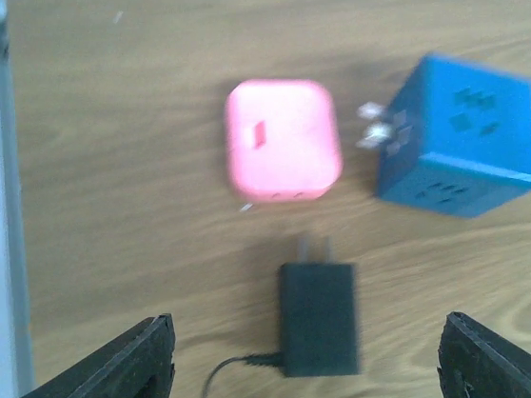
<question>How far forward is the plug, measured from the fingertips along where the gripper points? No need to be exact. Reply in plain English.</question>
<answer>Something like 5 centimetres.</answer>
